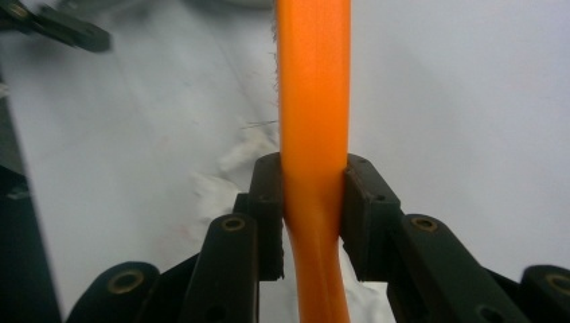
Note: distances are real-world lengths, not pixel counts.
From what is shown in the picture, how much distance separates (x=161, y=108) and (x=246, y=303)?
0.793 ft

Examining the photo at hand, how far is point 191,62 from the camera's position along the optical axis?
0.266 meters

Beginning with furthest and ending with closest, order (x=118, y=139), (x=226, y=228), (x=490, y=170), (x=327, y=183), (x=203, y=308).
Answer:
(x=118, y=139) > (x=490, y=170) > (x=327, y=183) > (x=226, y=228) > (x=203, y=308)

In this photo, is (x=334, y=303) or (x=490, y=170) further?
(x=490, y=170)

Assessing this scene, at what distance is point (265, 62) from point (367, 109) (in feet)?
0.323

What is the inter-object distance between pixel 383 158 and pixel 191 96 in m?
0.171

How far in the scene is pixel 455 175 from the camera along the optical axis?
0.219m

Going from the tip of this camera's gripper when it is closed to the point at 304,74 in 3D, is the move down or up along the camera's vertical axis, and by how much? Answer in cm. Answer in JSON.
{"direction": "up", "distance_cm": 3.2}

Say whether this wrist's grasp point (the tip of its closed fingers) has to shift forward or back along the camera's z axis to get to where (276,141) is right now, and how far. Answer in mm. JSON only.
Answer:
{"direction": "forward", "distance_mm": 127}

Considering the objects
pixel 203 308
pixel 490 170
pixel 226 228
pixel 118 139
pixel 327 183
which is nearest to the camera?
pixel 203 308

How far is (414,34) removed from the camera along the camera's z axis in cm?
25.3

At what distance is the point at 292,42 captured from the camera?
8.3cm

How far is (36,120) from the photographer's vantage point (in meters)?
0.262

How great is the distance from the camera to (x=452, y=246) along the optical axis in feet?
0.205

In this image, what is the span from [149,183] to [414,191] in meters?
0.208

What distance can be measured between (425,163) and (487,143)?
0.051 m

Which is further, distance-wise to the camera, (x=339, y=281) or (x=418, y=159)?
(x=418, y=159)

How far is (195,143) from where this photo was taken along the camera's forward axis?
0.245m

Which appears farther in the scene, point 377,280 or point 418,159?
point 418,159

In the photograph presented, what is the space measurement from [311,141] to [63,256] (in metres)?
0.242

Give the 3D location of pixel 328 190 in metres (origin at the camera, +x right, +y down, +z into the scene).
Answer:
(0.014, 0.009, 0.092)

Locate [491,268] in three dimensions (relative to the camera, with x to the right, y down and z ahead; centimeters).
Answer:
(14.3, 7.4, 20.0)

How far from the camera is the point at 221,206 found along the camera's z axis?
0.228 metres

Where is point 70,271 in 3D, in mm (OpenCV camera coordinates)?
(-165, 85, 224)

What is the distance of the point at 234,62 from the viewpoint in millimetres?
262

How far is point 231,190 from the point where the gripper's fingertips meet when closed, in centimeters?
12.9

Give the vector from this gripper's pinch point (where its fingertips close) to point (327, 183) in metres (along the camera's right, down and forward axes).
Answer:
(0.005, 0.001, -0.021)
